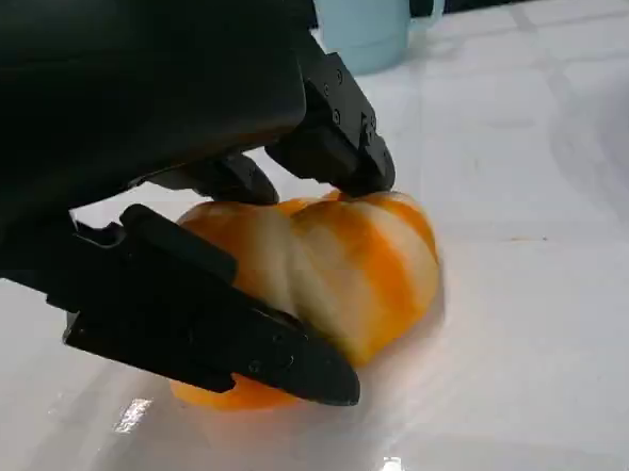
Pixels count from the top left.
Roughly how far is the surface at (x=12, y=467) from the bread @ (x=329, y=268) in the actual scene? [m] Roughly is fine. 0.13
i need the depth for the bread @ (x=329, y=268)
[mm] 125
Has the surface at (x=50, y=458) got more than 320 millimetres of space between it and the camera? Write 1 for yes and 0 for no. 0
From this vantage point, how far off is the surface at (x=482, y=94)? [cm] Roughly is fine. 28
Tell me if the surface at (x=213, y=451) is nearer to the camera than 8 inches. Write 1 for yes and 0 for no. 1
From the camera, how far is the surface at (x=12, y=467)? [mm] 137
